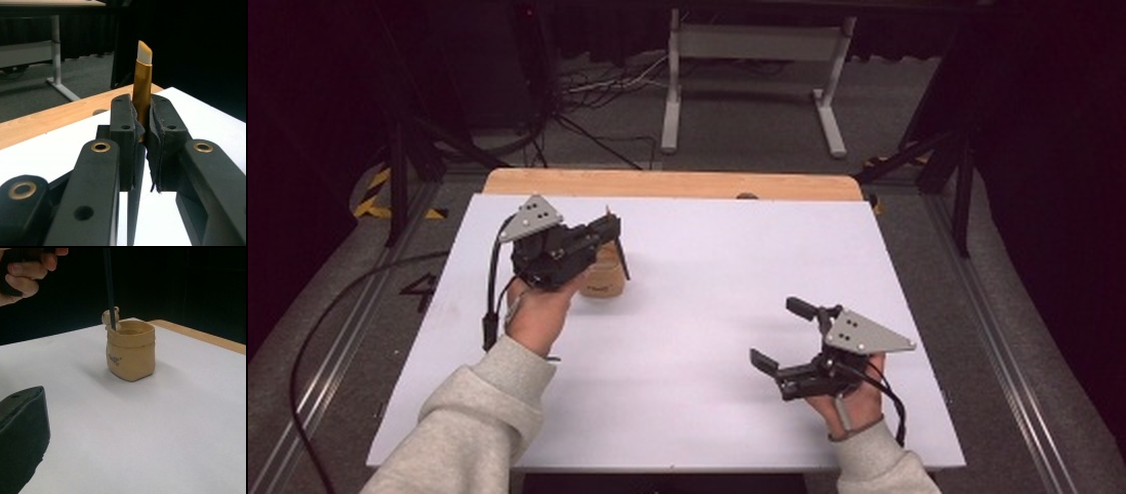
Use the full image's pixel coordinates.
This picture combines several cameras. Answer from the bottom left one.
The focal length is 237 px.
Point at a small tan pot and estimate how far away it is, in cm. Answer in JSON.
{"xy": [130, 350], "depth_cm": 34.7}
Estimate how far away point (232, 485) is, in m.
0.208
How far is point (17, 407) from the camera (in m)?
0.072
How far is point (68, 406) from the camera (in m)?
0.314
